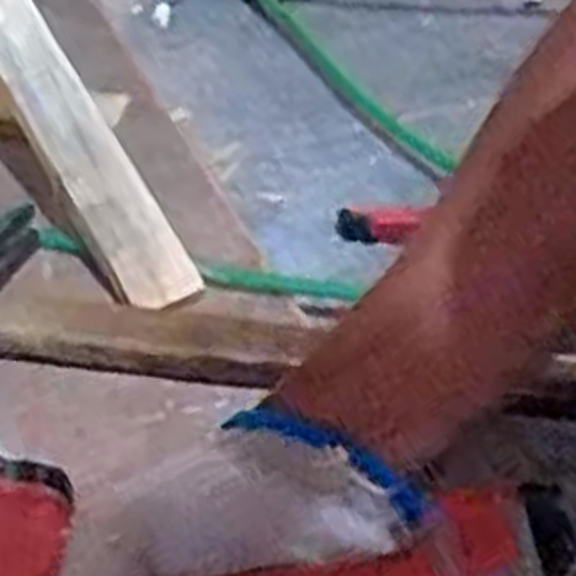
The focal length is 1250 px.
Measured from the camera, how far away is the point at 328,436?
0.417 m

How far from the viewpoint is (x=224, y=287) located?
2.095 ft

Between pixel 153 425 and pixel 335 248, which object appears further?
pixel 335 248

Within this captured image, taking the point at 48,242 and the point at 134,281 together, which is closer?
the point at 134,281

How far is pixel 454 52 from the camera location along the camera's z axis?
0.876 m

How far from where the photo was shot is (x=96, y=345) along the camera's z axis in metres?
0.604

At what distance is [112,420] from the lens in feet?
1.927

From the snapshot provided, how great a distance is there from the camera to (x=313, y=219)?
2.380ft

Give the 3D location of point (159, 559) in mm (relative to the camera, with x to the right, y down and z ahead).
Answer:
(-40, 84, 388)

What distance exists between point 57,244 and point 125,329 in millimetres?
107

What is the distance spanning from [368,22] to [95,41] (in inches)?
7.73

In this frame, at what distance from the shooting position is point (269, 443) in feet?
1.358

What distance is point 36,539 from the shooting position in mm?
393

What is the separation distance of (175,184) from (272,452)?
351 millimetres

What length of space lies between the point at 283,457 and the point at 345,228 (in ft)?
1.015

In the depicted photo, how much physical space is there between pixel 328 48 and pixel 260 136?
0.118 metres

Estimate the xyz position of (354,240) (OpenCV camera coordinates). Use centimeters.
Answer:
(3.6, -2.6, 70.5)

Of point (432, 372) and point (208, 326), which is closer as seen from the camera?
point (432, 372)

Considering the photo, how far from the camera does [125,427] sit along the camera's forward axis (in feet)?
1.919

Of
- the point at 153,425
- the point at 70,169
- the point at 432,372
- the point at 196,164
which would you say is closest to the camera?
the point at 432,372

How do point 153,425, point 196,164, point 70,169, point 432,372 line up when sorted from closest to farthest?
point 432,372 < point 153,425 < point 70,169 < point 196,164

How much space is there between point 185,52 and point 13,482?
525mm

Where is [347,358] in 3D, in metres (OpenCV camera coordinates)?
(0.020, 0.023, 0.425)
